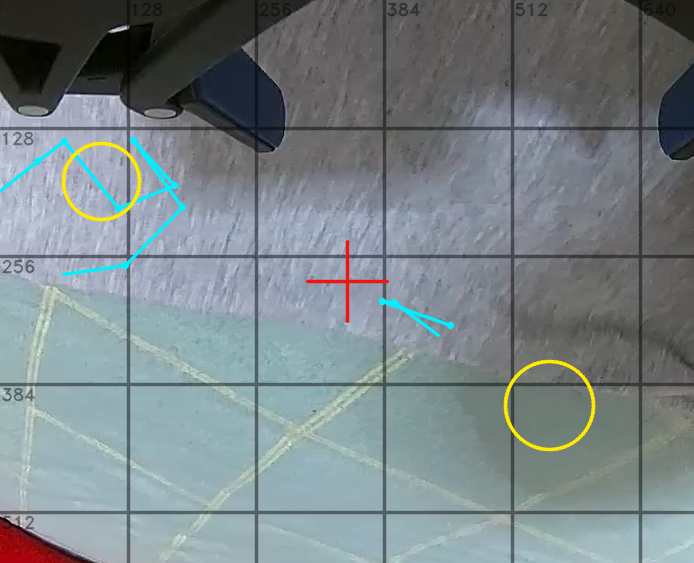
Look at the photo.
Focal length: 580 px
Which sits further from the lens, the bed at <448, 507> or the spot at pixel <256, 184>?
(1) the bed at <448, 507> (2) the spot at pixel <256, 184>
(1)
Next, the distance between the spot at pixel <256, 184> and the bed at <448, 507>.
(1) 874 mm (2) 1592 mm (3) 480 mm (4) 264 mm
(4)
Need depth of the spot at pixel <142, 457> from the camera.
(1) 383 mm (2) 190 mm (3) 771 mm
(1)
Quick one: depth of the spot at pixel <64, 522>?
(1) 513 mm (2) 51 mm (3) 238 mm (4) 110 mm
(1)
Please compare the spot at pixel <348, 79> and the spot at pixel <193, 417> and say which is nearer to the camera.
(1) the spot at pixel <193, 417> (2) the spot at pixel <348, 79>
(2)
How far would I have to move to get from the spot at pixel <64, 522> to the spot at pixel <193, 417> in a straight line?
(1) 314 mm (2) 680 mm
(1)
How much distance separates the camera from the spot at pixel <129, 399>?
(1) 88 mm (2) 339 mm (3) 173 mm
(2)
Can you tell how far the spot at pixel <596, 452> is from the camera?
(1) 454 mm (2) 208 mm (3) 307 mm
(3)
